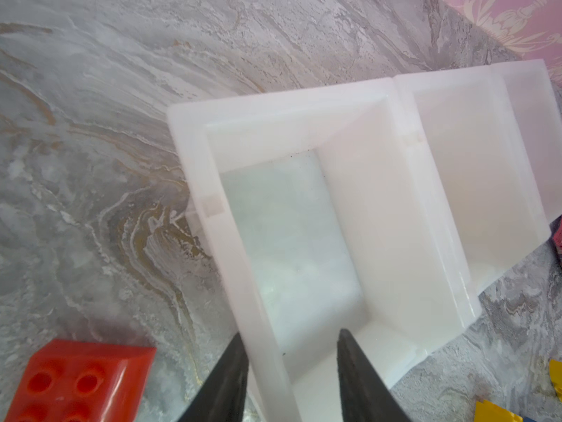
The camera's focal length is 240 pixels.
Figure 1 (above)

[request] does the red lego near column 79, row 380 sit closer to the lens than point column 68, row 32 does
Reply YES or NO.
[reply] YES
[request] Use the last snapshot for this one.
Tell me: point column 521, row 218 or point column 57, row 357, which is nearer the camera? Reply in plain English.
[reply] Depth-wise, of point column 521, row 218 and point column 57, row 357, the nearer is point column 57, row 357.
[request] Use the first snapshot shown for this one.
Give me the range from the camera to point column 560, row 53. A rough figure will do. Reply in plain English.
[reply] From where the picture was taken, point column 560, row 53 is about 42 centimetres away.
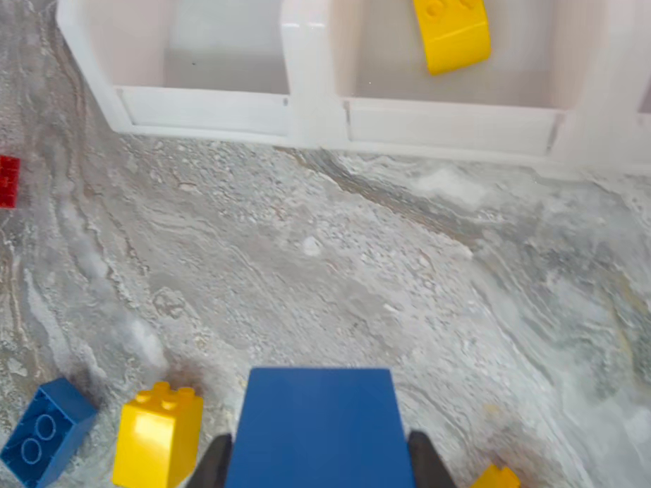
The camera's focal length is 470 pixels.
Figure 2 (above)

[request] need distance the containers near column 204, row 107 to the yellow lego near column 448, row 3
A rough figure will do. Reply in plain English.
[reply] A string stretched from the containers near column 204, row 107 to the yellow lego near column 448, row 3 would measure 13 centimetres.
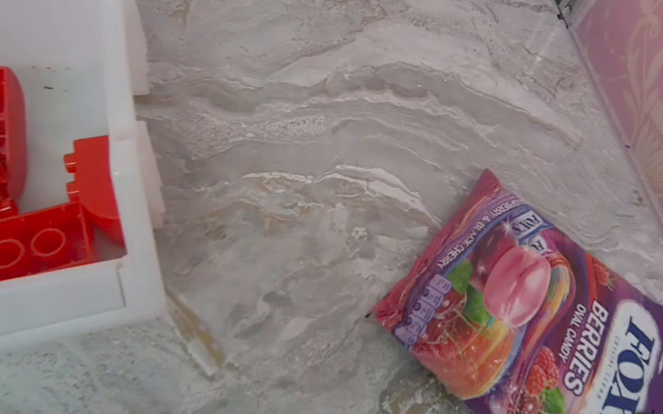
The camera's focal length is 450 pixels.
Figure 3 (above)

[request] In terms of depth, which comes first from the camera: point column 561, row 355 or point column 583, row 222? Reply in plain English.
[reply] Of point column 561, row 355 and point column 583, row 222, the shallower in depth is point column 561, row 355.
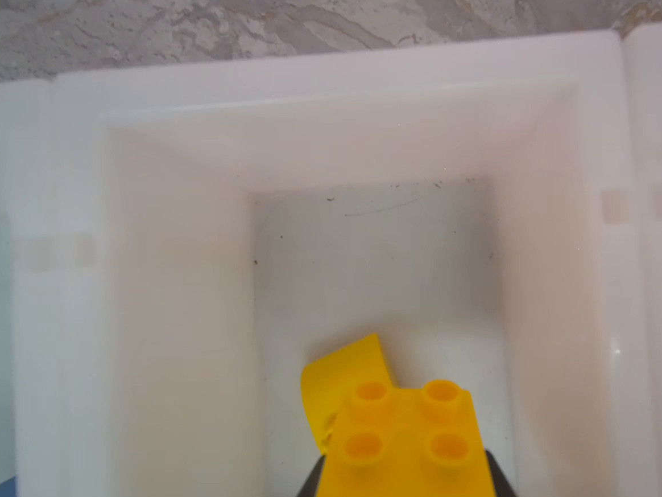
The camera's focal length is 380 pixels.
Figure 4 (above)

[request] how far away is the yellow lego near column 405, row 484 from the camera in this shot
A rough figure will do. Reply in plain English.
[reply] In this image, the depth of the yellow lego near column 405, row 484 is roughly 7 centimetres.
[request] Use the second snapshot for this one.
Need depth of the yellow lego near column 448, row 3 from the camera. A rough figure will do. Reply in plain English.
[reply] Along the camera's viewing axis, the yellow lego near column 448, row 3 is 23 centimetres out.
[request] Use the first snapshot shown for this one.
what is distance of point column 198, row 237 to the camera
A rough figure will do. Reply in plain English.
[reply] The estimated depth of point column 198, row 237 from the camera is 16 centimetres.
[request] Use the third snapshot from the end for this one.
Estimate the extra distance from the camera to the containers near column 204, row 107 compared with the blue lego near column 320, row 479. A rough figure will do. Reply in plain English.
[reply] The offset in depth of the containers near column 204, row 107 relative to the blue lego near column 320, row 479 is 15 centimetres.
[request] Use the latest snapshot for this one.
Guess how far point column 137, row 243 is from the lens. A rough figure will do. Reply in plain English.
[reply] Measured from the camera, point column 137, row 243 is 10 centimetres away.
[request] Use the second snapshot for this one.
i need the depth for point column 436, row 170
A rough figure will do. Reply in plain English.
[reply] Point column 436, row 170 appears at a camera distance of 25 centimetres.
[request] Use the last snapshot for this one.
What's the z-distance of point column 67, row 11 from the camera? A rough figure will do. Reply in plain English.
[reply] Seen from the camera, point column 67, row 11 lies at a depth of 19 centimetres.
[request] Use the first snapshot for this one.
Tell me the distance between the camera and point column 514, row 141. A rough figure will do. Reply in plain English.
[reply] The depth of point column 514, row 141 is 17 centimetres.
